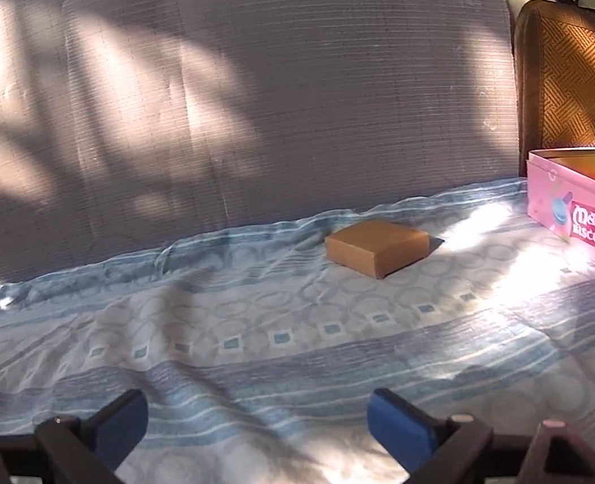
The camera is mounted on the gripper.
(1) Let me know whether the point at [278, 255] is farther from the camera than 9in.
Solution: Yes
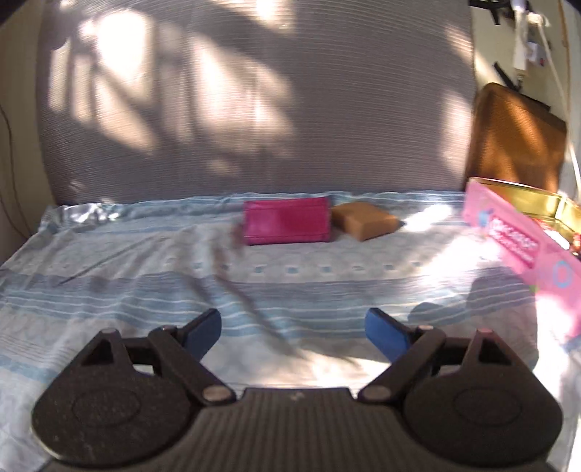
(2) Let me know whether the magenta rectangular wallet at [287, 222] is farther from the camera than 6in.
Solution: Yes
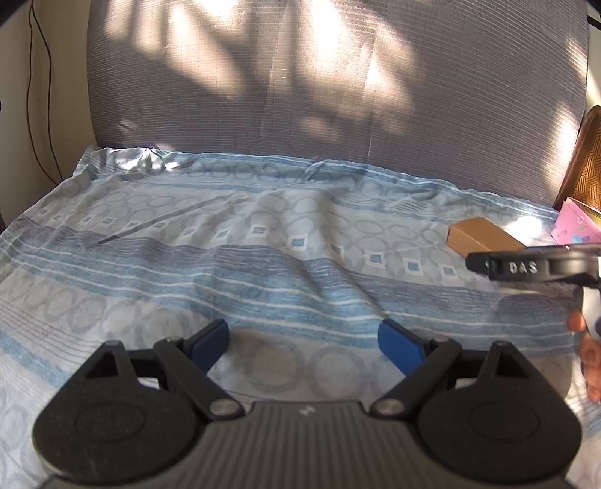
(3) Let me know whether the grey ribbed backrest at [319, 94] is farther from the camera than 20in.
Solution: No
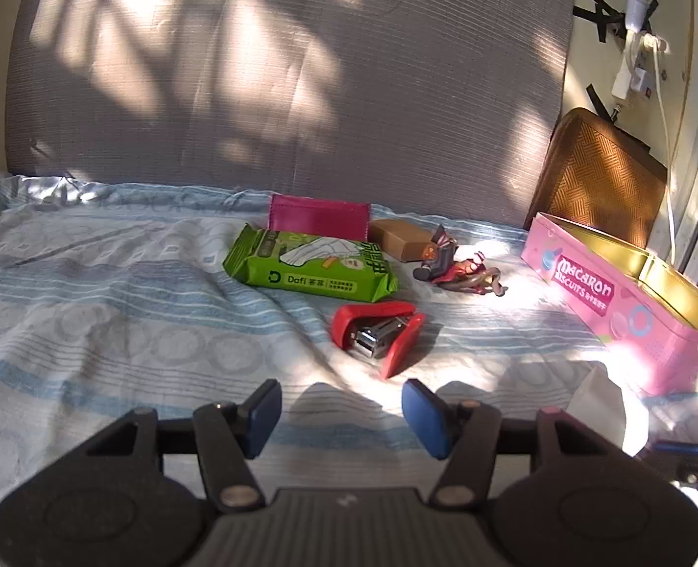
(4) Let me know whether the red stapler at [378, 336] is farther from the camera than 4in.
Solution: Yes
